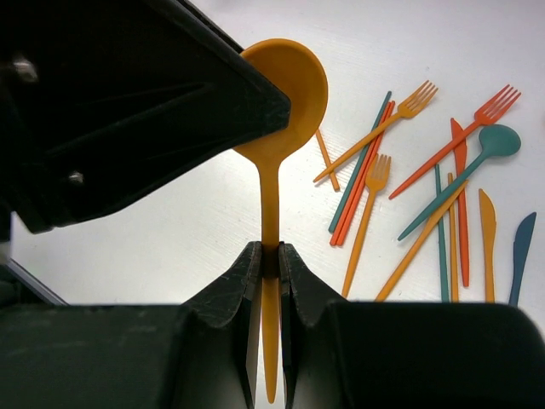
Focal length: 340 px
Q: Guess how far the spot at pixel 364,344 is from the lens.
A: 3.2 cm
Q: Guess how far the orange spoon at 295,81 is from the lens.
A: 11.6 cm
Q: Guess how far the spot at pixel 326,160 is from the lens.
A: 40.3 cm
Q: Guess how far the spot at pixel 309,167 is from the lens.
A: 41.0 cm
Q: Guess how far the spot at pixel 31,169 is from the lens.
A: 8.0 cm
Q: Guess how far the spot at pixel 456,108 is from the lens.
A: 38.3 cm
Q: what is distance of the spot at pixel 506,72 to the camera
A: 37.9 cm
Q: What's the distance to the spot at pixel 409,158 from the camera position?
A: 38.3 cm
